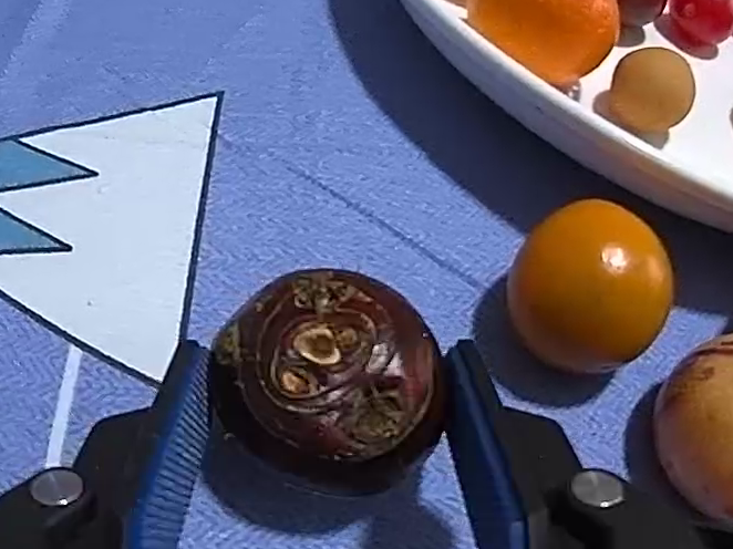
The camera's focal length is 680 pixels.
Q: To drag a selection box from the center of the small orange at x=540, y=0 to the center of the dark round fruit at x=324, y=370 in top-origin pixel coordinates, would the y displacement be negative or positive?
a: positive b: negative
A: a
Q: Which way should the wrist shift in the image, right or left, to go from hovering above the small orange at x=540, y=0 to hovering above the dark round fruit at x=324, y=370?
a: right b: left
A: b
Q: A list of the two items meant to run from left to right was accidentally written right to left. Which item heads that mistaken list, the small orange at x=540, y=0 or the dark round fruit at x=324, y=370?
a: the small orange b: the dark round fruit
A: a
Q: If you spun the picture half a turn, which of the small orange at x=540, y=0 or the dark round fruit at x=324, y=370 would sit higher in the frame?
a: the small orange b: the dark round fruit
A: b
